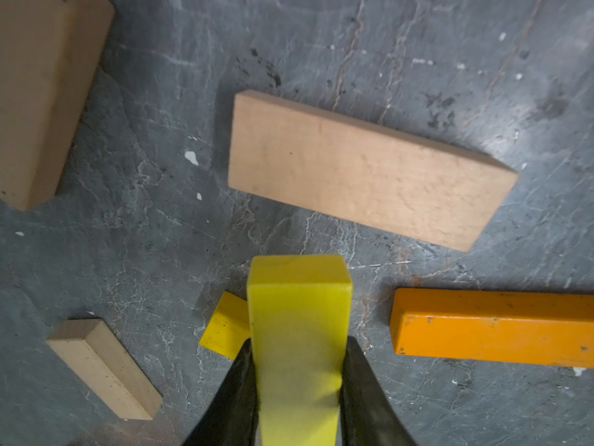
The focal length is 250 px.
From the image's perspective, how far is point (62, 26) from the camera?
2.73 inches

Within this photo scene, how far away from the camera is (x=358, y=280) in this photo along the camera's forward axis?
11.9 cm

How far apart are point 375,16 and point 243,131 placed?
4.9 centimetres

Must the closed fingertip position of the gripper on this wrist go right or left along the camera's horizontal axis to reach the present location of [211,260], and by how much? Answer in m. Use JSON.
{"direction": "left", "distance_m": 0.044}

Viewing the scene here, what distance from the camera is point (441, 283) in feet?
0.37

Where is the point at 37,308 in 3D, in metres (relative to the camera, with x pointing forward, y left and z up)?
(0.163, 0.166, -0.051)

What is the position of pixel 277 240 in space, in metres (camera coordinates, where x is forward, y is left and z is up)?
(0.113, 0.009, -0.007)

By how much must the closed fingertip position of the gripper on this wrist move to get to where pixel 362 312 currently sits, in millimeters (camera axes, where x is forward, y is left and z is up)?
(32, -32, 4)

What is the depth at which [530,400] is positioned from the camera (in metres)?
0.15

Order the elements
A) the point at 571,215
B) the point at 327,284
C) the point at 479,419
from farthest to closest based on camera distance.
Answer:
the point at 479,419, the point at 571,215, the point at 327,284

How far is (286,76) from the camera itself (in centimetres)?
8.0

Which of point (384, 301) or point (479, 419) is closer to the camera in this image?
point (384, 301)

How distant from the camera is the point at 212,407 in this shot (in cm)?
6.8

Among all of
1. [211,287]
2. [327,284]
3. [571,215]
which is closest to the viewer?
[327,284]

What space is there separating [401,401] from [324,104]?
0.18 meters

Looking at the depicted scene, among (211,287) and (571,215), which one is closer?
(571,215)

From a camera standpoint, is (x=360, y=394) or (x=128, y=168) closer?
(x=360, y=394)

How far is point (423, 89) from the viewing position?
3.02 inches

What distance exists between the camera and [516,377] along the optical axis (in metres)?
0.14

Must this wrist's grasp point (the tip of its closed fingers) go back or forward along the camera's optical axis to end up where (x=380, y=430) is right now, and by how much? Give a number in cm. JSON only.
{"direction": "back", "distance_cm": 3.6}

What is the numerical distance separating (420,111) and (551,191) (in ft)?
0.19

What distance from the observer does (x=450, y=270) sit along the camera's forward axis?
0.11 metres

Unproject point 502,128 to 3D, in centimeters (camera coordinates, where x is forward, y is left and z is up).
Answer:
(7.9, -6.7, 2.9)

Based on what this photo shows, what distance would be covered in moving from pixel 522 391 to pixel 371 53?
190 millimetres

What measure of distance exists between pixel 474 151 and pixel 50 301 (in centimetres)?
23.7

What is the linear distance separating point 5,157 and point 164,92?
6.5 cm

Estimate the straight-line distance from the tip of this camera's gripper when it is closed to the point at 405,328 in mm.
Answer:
48
